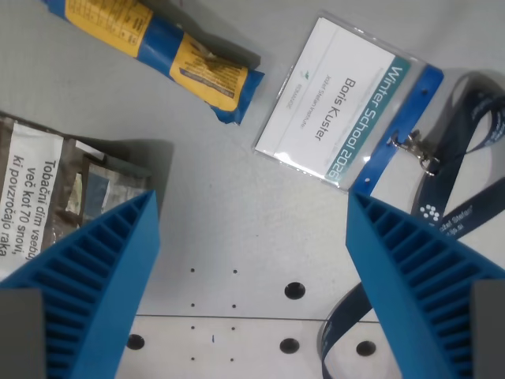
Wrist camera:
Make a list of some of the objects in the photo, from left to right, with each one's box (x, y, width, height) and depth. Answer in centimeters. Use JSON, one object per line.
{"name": "blue and yellow packet", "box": [43, 0, 221, 124], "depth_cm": 28.9}
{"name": "name badge with lanyard", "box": [321, 84, 184, 295], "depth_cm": 35.4}

